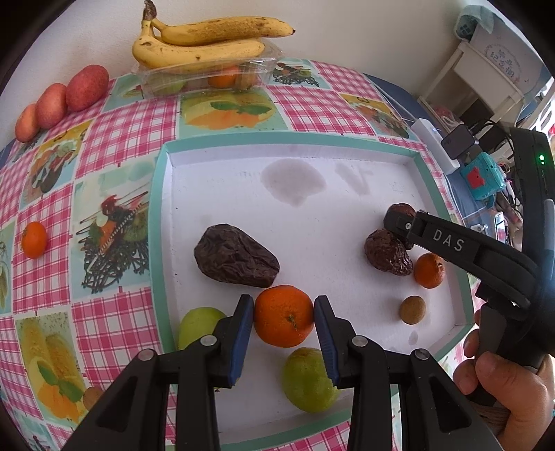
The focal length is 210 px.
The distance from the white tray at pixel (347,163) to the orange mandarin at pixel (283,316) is 168 millimeters.
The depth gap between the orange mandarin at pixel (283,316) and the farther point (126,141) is 44 millimeters.
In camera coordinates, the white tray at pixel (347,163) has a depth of 204 millimeters.
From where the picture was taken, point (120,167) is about 148 millimeters away.
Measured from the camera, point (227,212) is 157 millimeters away.
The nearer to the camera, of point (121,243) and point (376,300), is point (121,243).
